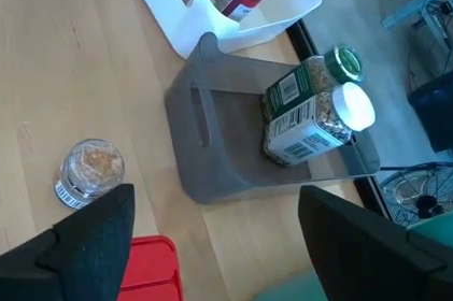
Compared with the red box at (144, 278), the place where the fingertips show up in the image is higher.
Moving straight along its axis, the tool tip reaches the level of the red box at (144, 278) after 6 cm.
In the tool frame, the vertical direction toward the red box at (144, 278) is down.
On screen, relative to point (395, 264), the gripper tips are higher.
